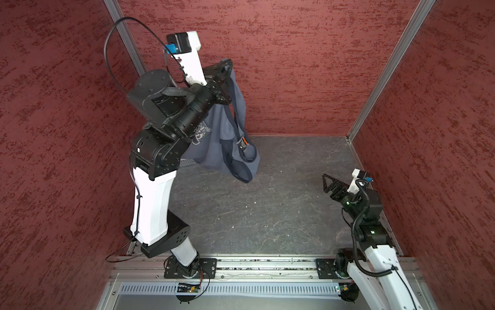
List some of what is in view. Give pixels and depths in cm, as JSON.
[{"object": "aluminium front rail", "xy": [122, 269], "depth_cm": 75.5}, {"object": "perforated cable duct strip", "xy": [126, 288], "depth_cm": 70.8}]
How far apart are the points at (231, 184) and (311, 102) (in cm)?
64.6
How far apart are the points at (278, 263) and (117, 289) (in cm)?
62.9
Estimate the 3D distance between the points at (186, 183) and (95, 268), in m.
0.466
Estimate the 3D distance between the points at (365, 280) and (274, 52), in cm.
93.3
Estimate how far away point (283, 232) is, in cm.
85.2
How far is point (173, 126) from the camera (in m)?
0.342
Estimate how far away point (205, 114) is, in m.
0.378
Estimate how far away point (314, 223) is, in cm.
87.5
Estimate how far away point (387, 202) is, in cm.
93.9
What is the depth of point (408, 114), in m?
0.822
